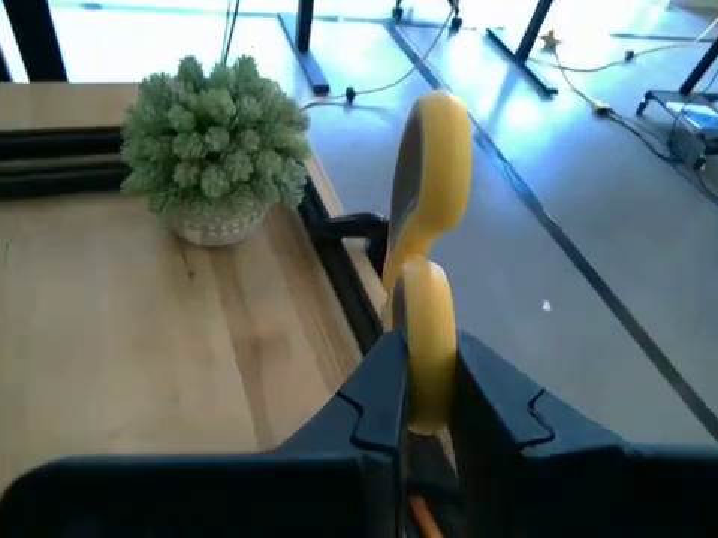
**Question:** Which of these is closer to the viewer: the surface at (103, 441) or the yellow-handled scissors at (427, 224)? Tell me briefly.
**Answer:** Going with the yellow-handled scissors at (427, 224).

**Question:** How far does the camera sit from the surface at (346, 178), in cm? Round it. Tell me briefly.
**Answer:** I'd estimate 189 cm.

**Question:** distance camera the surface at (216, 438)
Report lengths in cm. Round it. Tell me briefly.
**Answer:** It's 33 cm away.

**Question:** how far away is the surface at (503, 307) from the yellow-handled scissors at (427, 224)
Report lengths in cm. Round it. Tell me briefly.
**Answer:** Best guess: 158 cm.

